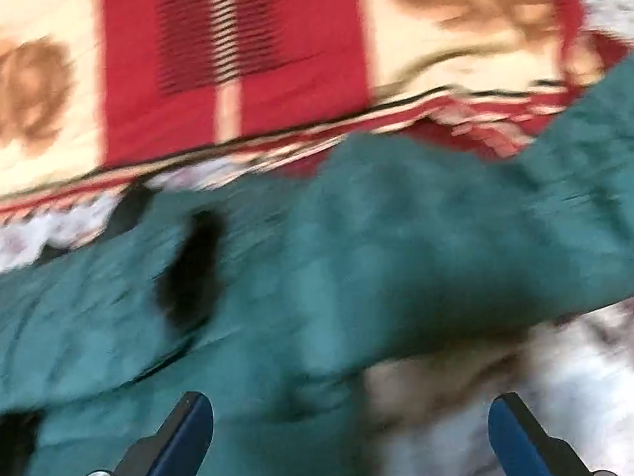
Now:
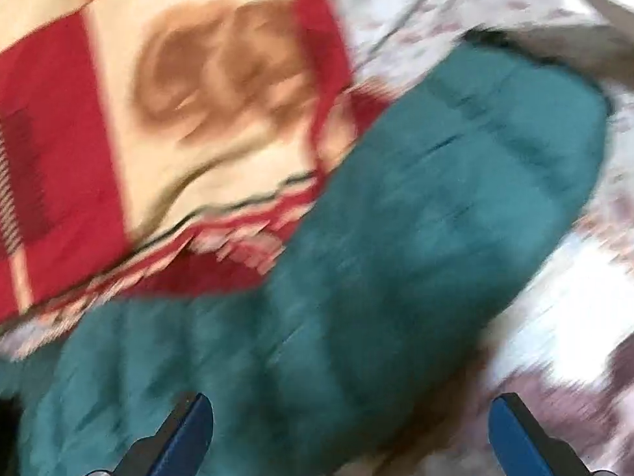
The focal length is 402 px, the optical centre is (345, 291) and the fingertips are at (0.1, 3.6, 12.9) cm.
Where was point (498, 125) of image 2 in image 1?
out of view
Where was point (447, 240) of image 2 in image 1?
out of view
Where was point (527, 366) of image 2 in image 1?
out of view
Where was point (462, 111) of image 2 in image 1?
out of view
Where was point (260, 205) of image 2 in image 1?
[505, 98]
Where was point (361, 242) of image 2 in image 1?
[630, 133]
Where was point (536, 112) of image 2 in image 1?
out of view
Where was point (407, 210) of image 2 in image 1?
out of view
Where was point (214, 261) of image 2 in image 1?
[450, 135]
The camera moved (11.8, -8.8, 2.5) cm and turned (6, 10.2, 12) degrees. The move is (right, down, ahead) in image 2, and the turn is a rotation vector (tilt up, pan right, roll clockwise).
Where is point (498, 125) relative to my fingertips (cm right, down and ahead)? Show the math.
In image 1: out of view, so can't triangulate
Depth: about 17.0 cm
Right of the camera: about 7.3 cm
Down from the camera: about -7.9 cm
From the fingertips = (right, down, depth) - fingertips = (7.3, -7.9, 17.0) - (0.1, 3.6, 12.9) = (7.2, -11.5, 4.1) cm
Between the fingers? no
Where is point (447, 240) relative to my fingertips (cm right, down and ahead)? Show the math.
In image 1: out of view, so can't triangulate
Depth: about 18.3 cm
Right of the camera: about 4.8 cm
Down from the camera: about -2.4 cm
From the fingertips = (right, down, depth) - fingertips = (4.8, -2.4, 18.3) - (0.1, 3.6, 12.9) = (4.7, -6.0, 5.4) cm
Between the fingers? no
